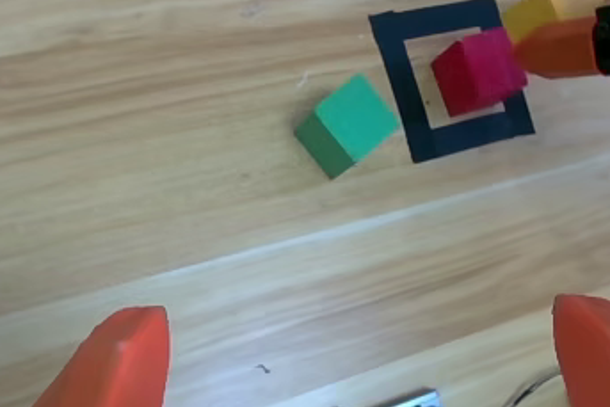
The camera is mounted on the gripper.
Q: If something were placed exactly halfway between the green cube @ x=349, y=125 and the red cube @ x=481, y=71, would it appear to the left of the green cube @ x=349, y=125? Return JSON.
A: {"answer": "no"}
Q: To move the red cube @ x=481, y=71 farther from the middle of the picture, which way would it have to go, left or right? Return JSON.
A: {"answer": "right"}
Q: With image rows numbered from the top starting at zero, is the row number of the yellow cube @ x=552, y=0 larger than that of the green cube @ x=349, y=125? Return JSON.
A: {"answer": "no"}
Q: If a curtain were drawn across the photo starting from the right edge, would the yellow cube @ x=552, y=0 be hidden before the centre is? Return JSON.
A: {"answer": "yes"}
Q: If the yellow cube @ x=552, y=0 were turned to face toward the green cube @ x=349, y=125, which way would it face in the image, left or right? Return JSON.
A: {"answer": "left"}
